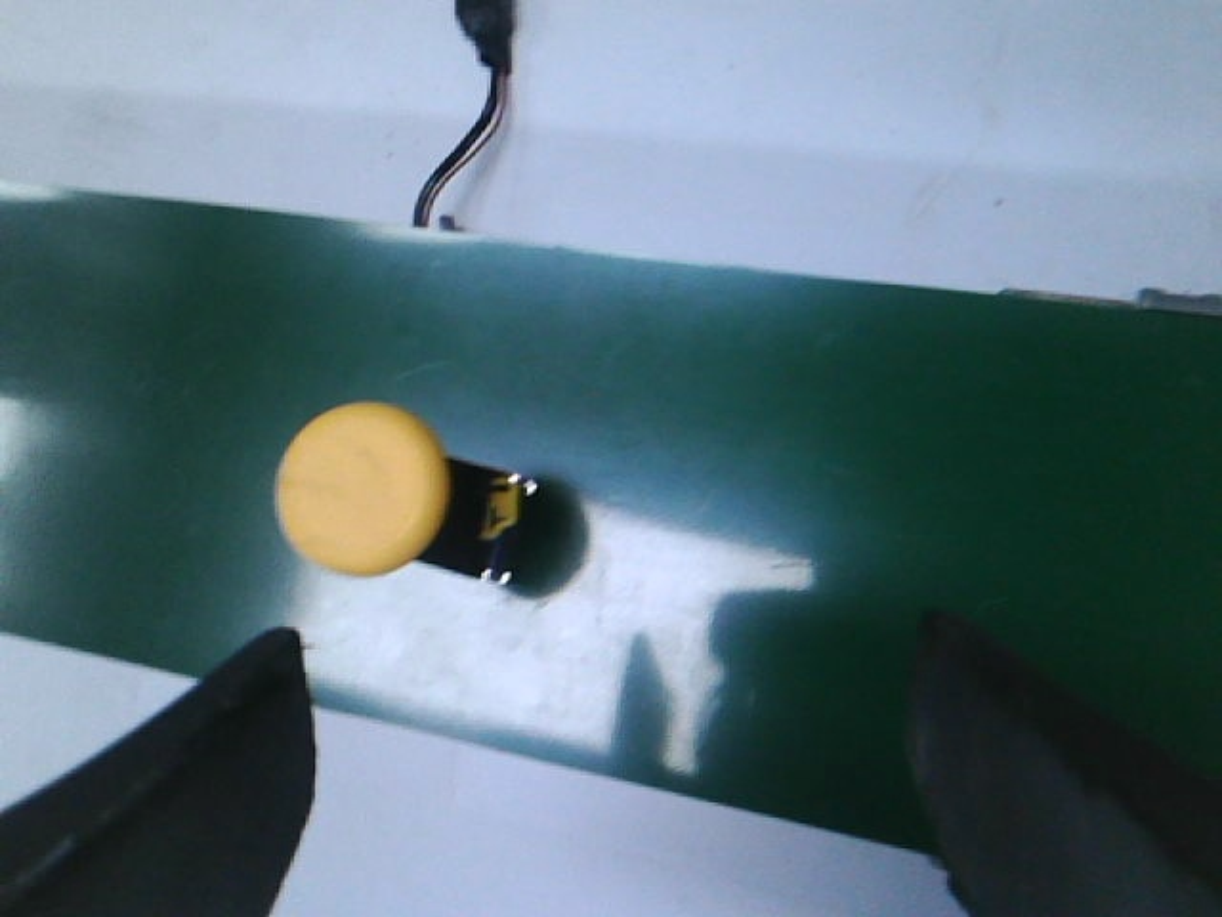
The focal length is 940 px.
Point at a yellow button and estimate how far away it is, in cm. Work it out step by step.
Position in the image: (363, 482)
Edge pixels: (277, 488), (449, 488)
Size in the image = 449 - 277 = 172 px
Physical size ≈ 2.9 cm
Depth = focal length × physical size / size in the image = 940 × 2.9 / 172 = 15.8 cm
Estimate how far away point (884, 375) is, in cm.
25.4
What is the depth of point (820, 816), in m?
0.237
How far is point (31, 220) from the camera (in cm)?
31.6
